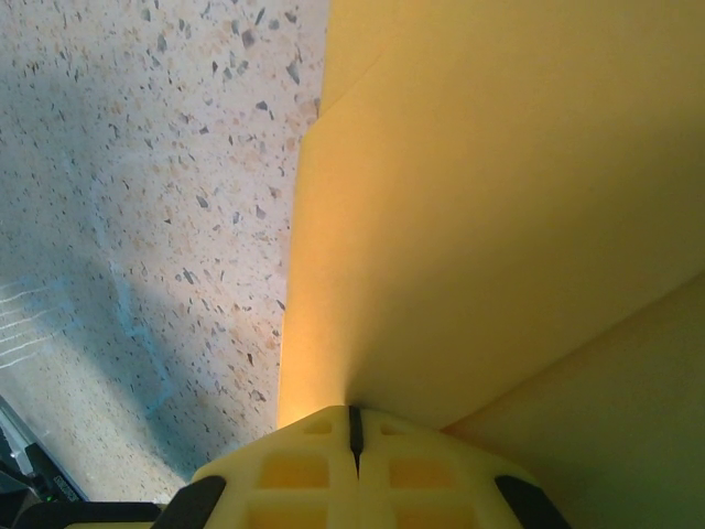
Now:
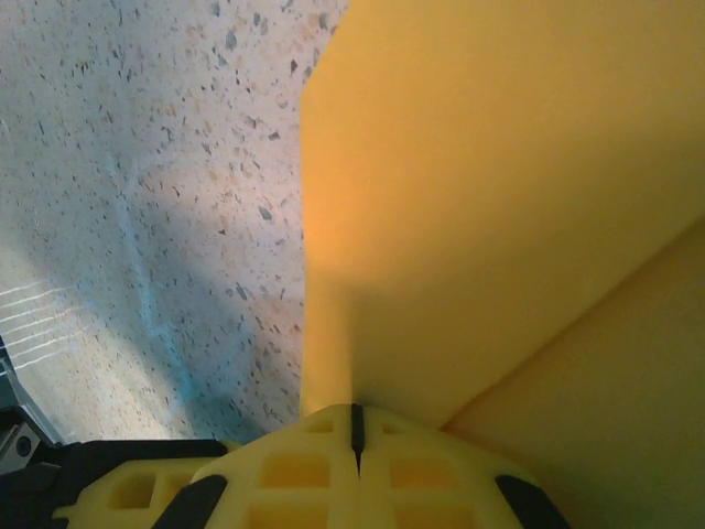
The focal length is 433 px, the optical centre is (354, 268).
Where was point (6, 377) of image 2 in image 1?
out of view
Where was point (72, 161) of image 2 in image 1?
[30, 159]
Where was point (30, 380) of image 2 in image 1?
[3, 382]
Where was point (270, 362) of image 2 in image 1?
[217, 341]
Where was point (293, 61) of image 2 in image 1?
[214, 62]
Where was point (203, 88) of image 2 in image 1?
[141, 87]
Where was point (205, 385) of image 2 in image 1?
[164, 369]
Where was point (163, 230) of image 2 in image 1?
[117, 222]
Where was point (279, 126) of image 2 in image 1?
[207, 121]
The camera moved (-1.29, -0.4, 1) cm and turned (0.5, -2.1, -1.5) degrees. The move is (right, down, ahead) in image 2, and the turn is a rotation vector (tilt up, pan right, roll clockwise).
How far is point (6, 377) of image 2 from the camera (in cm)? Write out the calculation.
Match in image 1: out of view, so can't triangulate
Depth by eye ~ 58.1 cm
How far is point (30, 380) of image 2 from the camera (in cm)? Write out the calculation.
Match in image 1: (3, 382)
Lens distortion: small
Without the rotation = (3, 382) rotated by (-0.5, 2.1, 1.5) degrees = (25, 374)
Shift in y = 374 - 380 = -6 px, too small to triangulate
Depth by eye ~ 46.6 cm
